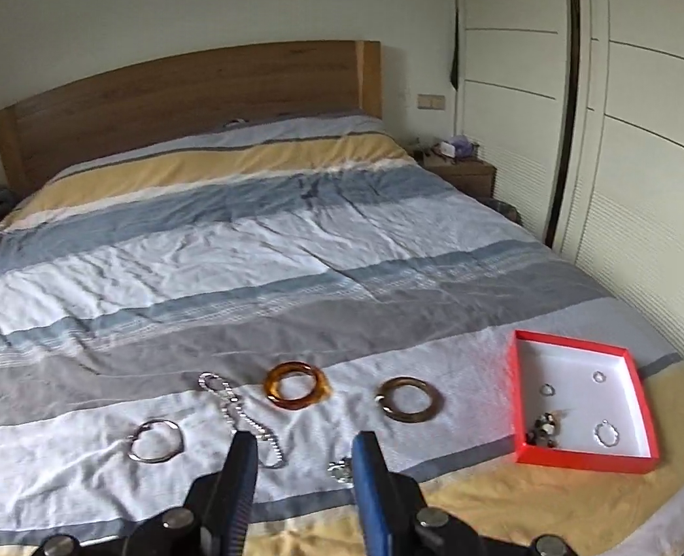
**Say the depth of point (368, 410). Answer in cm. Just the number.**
47.0

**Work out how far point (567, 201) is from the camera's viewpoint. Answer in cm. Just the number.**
149.7

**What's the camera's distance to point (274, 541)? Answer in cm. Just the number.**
31.9

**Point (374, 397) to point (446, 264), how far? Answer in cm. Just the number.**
39.1

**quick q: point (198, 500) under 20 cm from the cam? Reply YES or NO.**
YES

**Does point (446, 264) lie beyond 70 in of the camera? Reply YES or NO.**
NO

